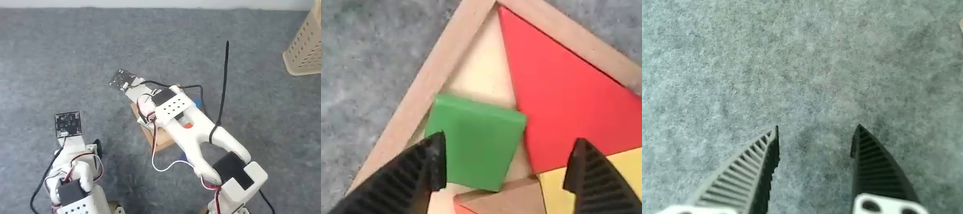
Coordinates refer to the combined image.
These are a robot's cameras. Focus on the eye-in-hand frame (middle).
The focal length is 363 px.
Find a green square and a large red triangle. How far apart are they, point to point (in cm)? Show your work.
Green square: pixel (477, 139), depth ≈ 14.0 cm
Large red triangle: pixel (577, 94), depth ≈ 14.4 cm
Difference across the image ≈ 4.3 cm
Depth difference = 14.4 - 14.0 = 0.4 cm
Distance = √(difference across the image² + depth difference²) = √(4.3² + 0.4²) = 4.3 cm
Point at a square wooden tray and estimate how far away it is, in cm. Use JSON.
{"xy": [448, 43], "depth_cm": 13.8}
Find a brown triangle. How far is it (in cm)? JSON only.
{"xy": [516, 204], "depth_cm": 15.0}
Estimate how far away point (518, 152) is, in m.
0.153
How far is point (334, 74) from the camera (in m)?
0.142
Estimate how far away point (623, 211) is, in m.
0.091
